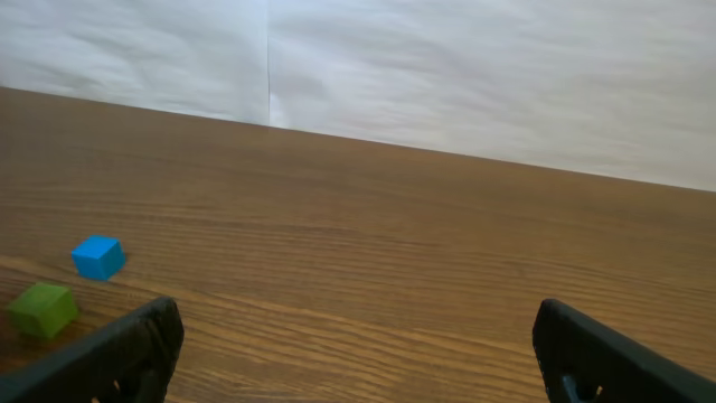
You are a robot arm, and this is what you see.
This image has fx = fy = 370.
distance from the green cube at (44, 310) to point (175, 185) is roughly 8.9 inches
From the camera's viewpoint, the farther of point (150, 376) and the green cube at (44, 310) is the green cube at (44, 310).
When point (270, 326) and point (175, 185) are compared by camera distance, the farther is point (175, 185).
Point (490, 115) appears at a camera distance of 23.0 inches.
